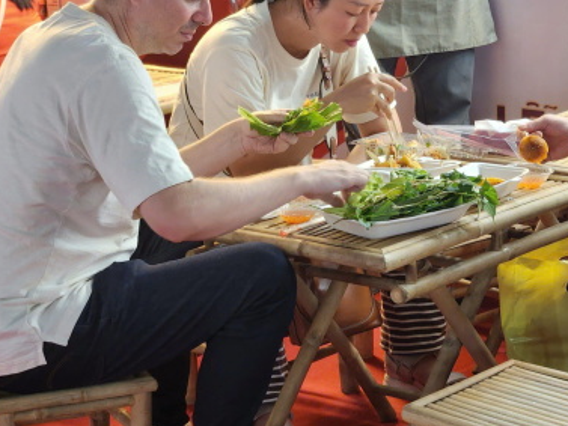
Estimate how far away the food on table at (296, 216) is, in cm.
296.3
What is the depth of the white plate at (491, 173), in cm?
317.0
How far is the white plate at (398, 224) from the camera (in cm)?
275.6
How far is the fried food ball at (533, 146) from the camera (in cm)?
339.6
